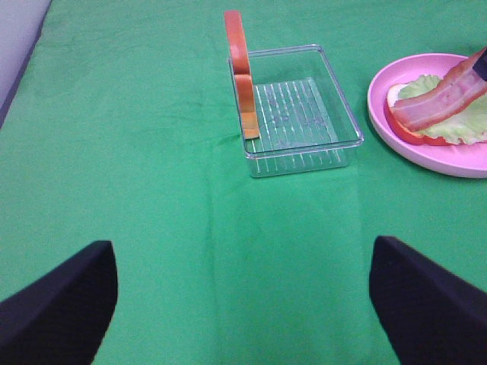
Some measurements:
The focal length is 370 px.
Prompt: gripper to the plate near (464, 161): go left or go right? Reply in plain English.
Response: It's right for the plate.

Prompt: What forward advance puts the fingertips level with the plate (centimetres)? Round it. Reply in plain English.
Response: Around 31 centimetres to go.

